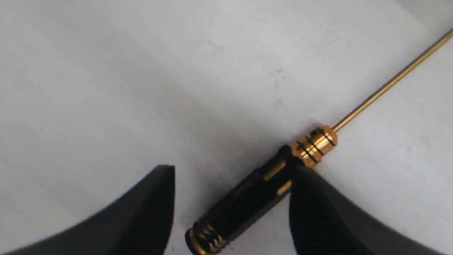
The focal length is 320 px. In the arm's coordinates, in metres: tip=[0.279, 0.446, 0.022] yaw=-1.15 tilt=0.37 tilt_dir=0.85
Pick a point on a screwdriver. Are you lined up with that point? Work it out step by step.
Screwdriver: pixel (263, 188)
Going straight down, the gripper lands at: (243, 169)
Gap right in the picture: about 0.011 m
Gap up in the picture: about -0.006 m
Picture right, in the arm's axes = (cos(yaw), sin(yaw)) = (cos(-1.15), sin(-1.15)) = (0.408, -0.913)
Picture up, in the arm's axes = (-sin(yaw), cos(yaw)) = (0.913, 0.408)
Move = gap right * picture right + gap up * picture up = 0.011 * (0.408, -0.913) + (-0.006) * (0.913, 0.408) = (-0.001, -0.012) m
Goal = tip + move = (0.279, 0.446) + (-0.001, -0.012) = (0.278, 0.434) m
Distance to move = sqrt((-0.001)^2 + (-0.012)^2) = 0.012 m
Lined up (within 0.02 m)? 0.012 < 0.02, so yes
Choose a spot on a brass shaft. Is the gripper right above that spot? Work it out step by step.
Brass shaft: pixel (345, 121)
Going straight down, the gripper lands at: (243, 169)
Gap right in the picture: about 0.047 m
Gap up in the picture: about 0.025 m
Picture right, in the arm's axes = (cos(yaw), sin(yaw)) = (cos(-1.15), sin(-1.15)) = (0.408, -0.913)
Picture up, in the arm's axes = (-sin(yaw), cos(yaw)) = (0.913, 0.408)
Move = gap right * picture right + gap up * picture up = 0.047 * (0.408, -0.913) + 0.025 * (0.913, 0.408) = (0.042, -0.033) m
Goal = tip + move = (0.279, 0.446) + (0.042, -0.033) = (0.321, 0.413) m
Distance to move = sqrt(0.042^2 + (-0.033)^2) = 0.053 m
Lined up (within 0.02 m)? 0.053 >= 0.02, so no
